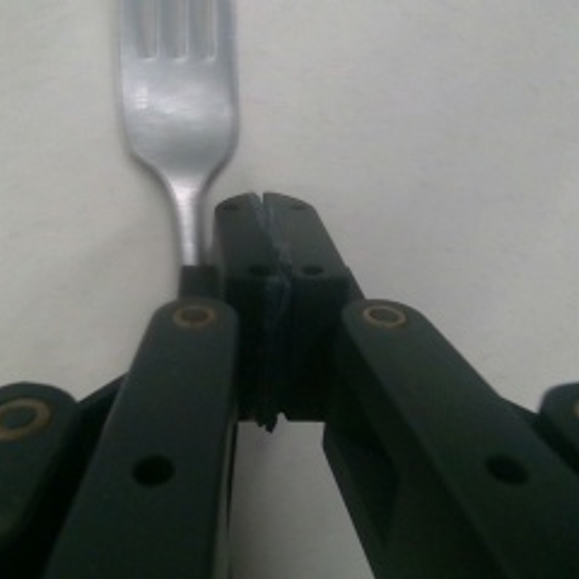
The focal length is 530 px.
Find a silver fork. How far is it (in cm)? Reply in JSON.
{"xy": [179, 109], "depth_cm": 10.7}
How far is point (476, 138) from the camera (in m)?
0.120
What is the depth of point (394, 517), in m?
0.065
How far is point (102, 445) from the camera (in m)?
0.057
